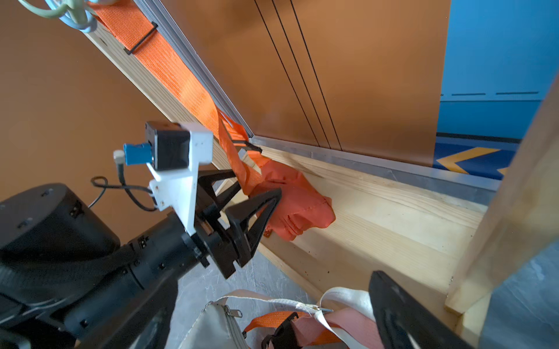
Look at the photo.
(1) Looking down the gripper's axis, how far ahead of the tips is the orange bag at 300,206? [inches] Round it. Don't use digits.
Solution: Six inches.
(2) If you want to line up with the orange bag at 300,206, is it a left or a right move?
Solution: Right.
